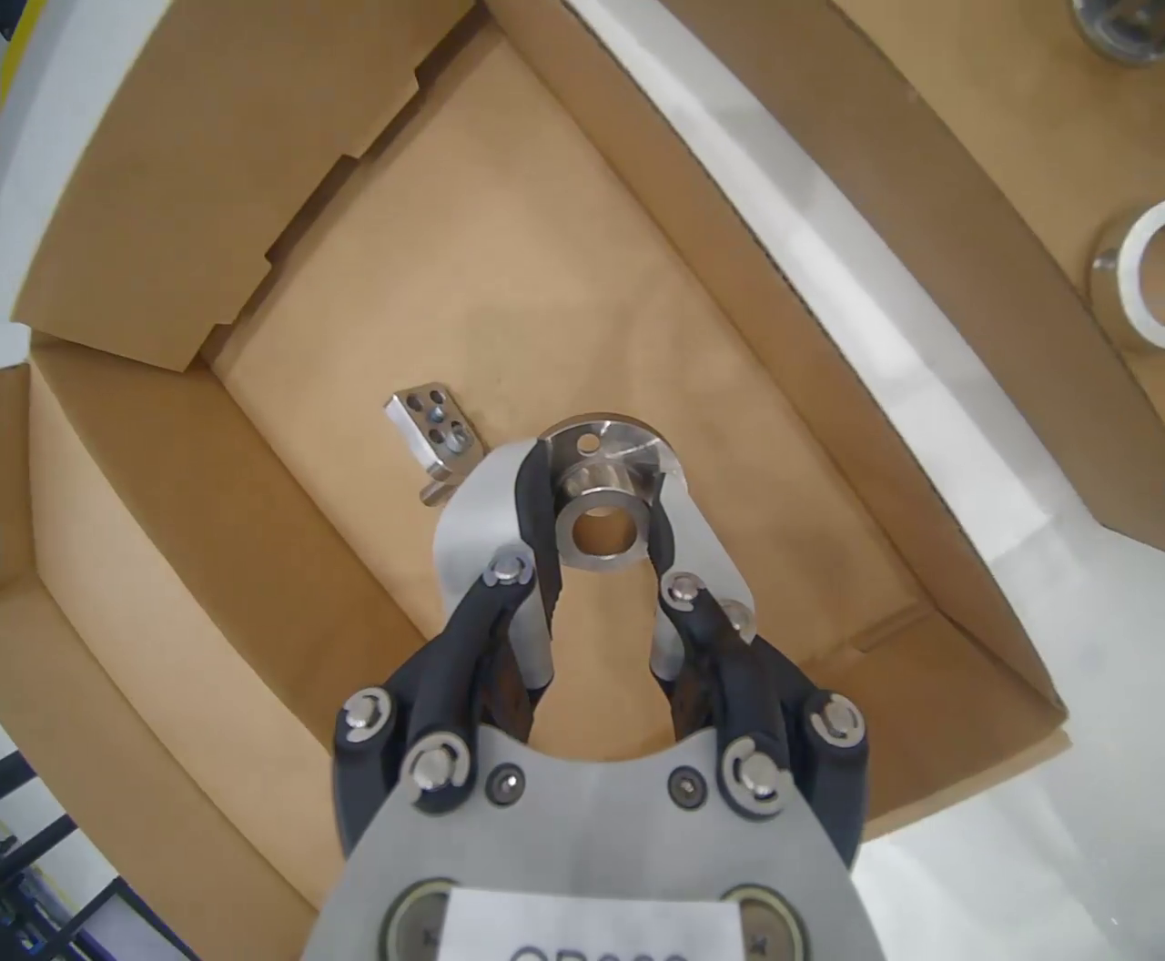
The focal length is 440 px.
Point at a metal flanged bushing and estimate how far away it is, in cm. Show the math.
Position in the image: (608, 461)
Endpoints: (607, 414), (627, 565)
Apparent size = sqrt((627 - 607)^2 + (565 - 414)^2) = 152 px
Physical size ≈ 4.7 cm
Distance = focal length * physical size / apparent size = 440 * 4.7 / 152 = 13.6 cm
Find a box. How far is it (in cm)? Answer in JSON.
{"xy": [216, 531], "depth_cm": 16.3}
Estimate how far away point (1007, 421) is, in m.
0.142
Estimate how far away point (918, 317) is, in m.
0.141
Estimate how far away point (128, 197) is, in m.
0.124
